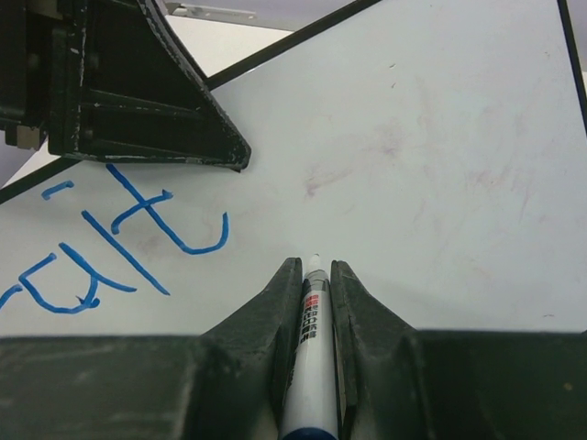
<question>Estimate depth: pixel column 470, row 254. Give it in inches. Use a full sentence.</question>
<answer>Pixel column 470, row 254 is at a depth of 10.4 inches.</answer>
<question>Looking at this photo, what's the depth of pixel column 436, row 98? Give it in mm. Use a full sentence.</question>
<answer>Seen from the camera, pixel column 436, row 98 lies at a depth of 224 millimeters.</answer>
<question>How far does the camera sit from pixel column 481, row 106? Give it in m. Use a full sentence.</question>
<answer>The camera sees pixel column 481, row 106 at a depth of 0.231 meters.</answer>
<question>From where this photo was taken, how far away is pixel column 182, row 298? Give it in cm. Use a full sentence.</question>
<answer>From the lens, pixel column 182, row 298 is about 23.0 centimeters away.</answer>
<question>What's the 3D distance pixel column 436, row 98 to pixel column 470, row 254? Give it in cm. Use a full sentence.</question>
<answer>Between pixel column 436, row 98 and pixel column 470, row 254, the distance is 10.9 centimeters.</answer>
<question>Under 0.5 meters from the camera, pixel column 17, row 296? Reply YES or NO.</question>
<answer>YES.</answer>
